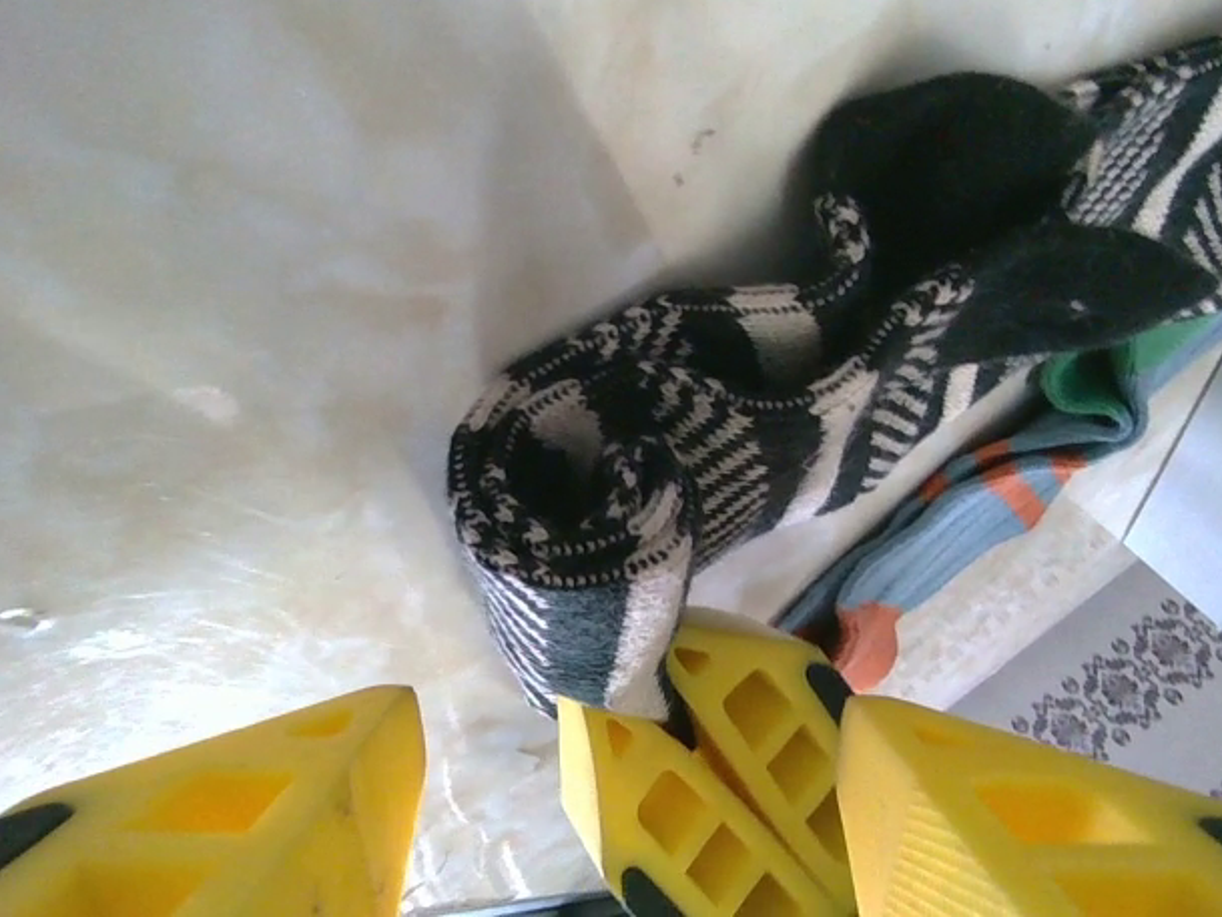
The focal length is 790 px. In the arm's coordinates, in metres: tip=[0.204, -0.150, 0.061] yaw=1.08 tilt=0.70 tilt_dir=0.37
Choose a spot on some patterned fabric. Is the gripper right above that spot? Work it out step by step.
Patterned fabric: pixel (1006, 225)
Spot straight below the gripper: (543, 591)
Error right in the image ≈ 0.086 m
Error up in the image ≈ 0.022 m
Image right, in the arm's axes = (cos(yaw), sin(yaw)) = (cos(1.08), sin(1.08)) = (0.471, 0.882)
Image up, in the arm's axes = (-sin(yaw), cos(yaw)) = (-0.882, 0.471)
Move = error right × image right + error up × image up = 0.086 × (0.471, 0.882) + 0.022 × (-0.882, 0.471) = (0.021, 0.086) m
Goal = tip + move = (0.204, -0.150) + (0.021, 0.086) = (0.225, -0.064) m
Length of the move = √(0.021² + 0.086²) = 0.089 m
Lined up (within 0.02 m)? 0.089 ≥ 0.02, so no
